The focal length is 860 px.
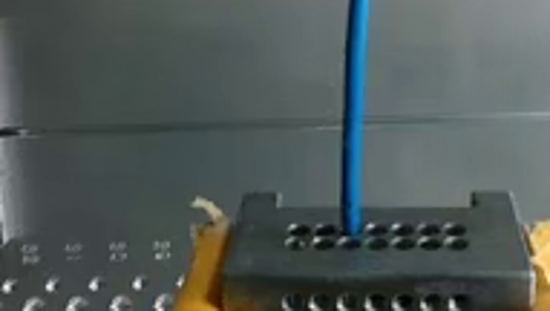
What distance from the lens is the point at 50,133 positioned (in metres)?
0.390

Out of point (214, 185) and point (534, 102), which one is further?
point (214, 185)

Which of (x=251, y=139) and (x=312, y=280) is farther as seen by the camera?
(x=251, y=139)

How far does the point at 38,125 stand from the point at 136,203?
0.054 m

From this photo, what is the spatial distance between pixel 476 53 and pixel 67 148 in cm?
18.1

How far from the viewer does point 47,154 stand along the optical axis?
39.2 cm

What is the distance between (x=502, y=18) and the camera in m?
0.347

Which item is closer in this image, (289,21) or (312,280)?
(312,280)

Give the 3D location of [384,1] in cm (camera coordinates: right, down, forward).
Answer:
(4.5, -6.4, 35.3)

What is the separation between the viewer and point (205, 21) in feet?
1.205

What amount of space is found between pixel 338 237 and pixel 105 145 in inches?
11.07

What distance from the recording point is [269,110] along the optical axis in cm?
37.1

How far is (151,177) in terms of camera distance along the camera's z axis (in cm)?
38.6

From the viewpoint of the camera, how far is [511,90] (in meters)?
0.352

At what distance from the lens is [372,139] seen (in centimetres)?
36.7

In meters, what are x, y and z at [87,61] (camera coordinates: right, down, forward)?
(-0.079, -0.040, 0.380)

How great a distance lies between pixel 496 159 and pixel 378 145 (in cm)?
5.0

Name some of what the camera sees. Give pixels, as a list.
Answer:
- cable (358, 24)
